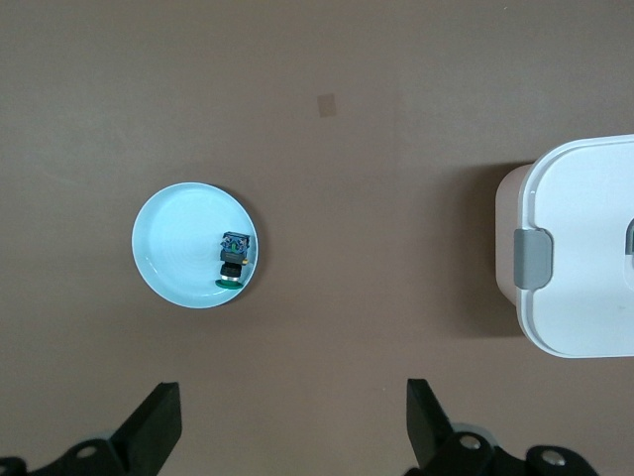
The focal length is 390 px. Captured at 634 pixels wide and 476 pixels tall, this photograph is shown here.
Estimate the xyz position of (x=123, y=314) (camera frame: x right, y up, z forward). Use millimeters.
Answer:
(-308, -113, 597)

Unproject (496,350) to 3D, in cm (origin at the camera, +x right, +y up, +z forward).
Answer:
(26.8, -16.4, 58.0)

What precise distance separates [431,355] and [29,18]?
2.465ft

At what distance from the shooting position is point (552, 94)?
20.35 inches

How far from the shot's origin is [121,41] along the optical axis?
1.737 feet

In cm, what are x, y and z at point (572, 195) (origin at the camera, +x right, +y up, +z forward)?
(25.6, 4.7, 38.6)

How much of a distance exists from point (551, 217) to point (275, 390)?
17.96 inches

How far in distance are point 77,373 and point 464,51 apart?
2.489 ft

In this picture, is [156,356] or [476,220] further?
[156,356]

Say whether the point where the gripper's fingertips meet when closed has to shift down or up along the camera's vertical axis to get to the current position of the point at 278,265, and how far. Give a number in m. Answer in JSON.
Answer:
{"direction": "up", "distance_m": 0.028}

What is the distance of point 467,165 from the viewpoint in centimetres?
53.7

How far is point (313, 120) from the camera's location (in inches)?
21.11

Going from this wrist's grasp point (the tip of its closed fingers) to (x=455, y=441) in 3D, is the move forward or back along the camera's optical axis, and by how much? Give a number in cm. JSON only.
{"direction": "back", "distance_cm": 5.9}

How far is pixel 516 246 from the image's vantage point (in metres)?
0.41

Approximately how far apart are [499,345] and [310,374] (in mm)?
292

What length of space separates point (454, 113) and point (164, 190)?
1.375ft

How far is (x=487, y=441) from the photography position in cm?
10.3

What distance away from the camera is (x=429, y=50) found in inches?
20.27

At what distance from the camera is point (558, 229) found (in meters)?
0.39

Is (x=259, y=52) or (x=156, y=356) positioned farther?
(x=156, y=356)

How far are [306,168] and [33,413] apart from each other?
0.60m

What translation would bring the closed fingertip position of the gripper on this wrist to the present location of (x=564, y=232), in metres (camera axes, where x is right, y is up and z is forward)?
(0.262, 0.072, 0.229)

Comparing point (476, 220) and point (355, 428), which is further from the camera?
point (355, 428)

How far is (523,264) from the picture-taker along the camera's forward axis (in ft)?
1.31

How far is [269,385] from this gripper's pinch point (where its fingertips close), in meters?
0.48
